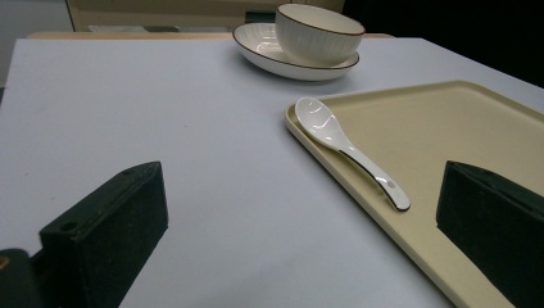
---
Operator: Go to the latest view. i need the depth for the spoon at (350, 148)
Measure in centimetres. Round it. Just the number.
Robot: 24
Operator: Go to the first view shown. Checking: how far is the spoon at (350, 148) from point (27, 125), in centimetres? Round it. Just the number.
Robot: 26
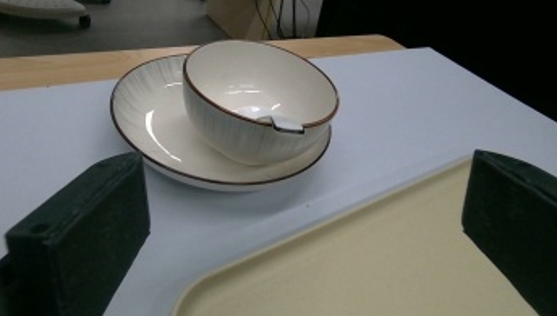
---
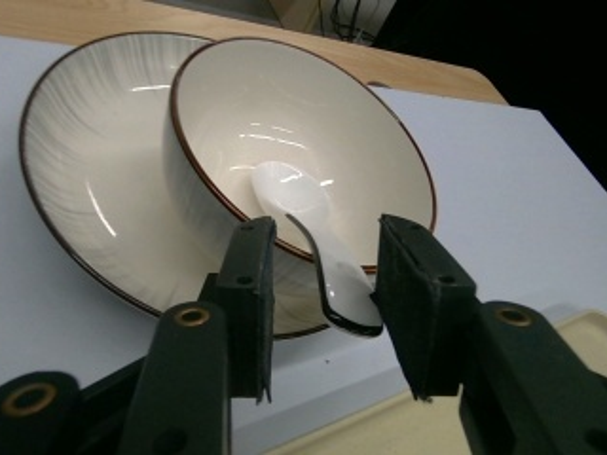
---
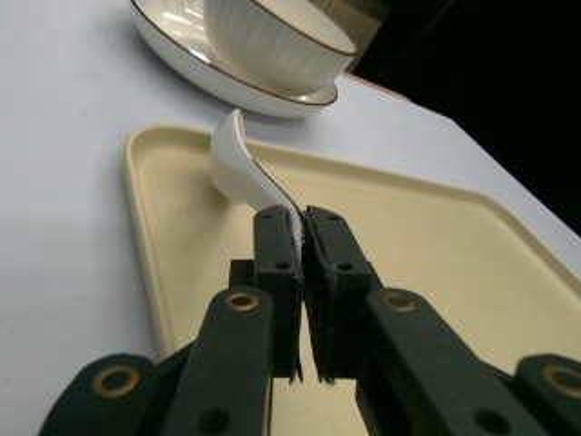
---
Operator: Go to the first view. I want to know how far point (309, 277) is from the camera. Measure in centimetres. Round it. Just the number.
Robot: 16
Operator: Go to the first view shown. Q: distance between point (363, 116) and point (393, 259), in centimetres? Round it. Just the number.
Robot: 18
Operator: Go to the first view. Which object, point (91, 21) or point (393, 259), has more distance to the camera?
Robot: point (91, 21)
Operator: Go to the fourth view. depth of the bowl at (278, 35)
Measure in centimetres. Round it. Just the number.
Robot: 24
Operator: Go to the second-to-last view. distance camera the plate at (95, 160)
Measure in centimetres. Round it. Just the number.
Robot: 18
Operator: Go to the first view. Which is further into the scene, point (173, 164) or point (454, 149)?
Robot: point (454, 149)
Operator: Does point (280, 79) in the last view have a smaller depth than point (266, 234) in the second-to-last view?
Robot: no
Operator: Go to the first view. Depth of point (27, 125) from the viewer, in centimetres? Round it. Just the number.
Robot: 22
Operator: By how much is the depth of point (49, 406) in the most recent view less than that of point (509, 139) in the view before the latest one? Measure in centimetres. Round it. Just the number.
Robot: 33
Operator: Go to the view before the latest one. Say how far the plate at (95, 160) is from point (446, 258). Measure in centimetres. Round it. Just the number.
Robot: 16
